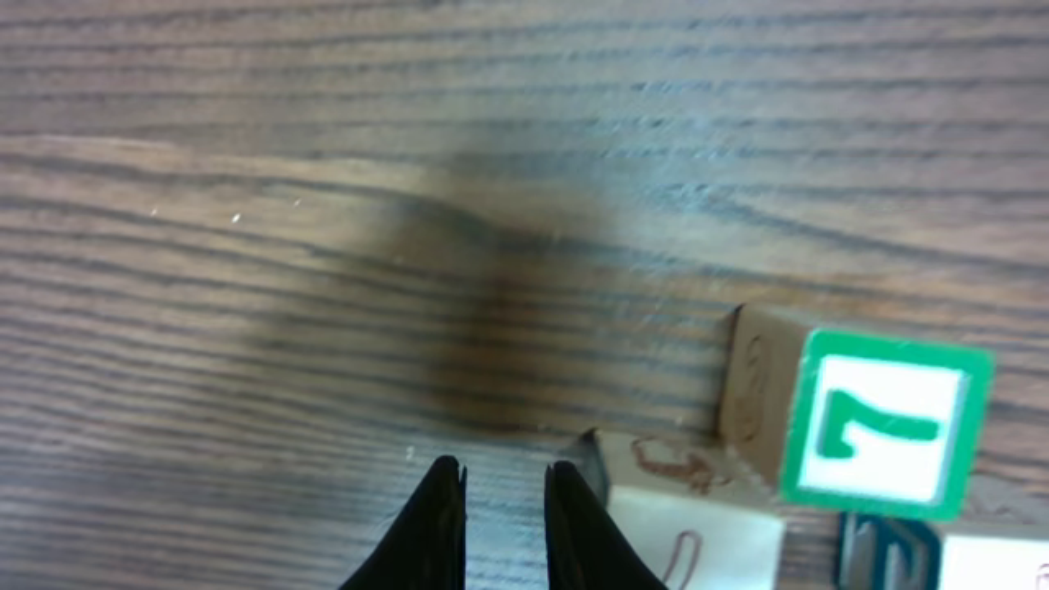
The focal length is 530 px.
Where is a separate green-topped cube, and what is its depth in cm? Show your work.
Position in the image: (854, 403)
Opposite edges: (831, 508), (868, 333)
Apparent size = sqrt((868 - 831)^2 + (508 - 333)^2) = 179 px
Physical size: about 2.9 cm
Distance = focal length * physical size / apparent size = 530 * 2.9 / 179 = 8.6 cm
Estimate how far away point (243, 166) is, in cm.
11.6
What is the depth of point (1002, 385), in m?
0.114
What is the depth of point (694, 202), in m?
0.113
